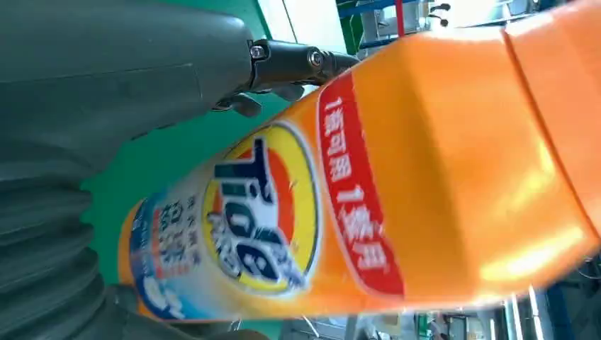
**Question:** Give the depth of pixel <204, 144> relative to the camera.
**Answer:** 54.3cm

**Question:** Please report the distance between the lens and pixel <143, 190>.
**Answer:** 42.8cm

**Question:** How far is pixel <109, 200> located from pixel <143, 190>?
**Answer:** 5.1cm

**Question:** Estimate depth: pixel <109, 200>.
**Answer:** 38.2cm

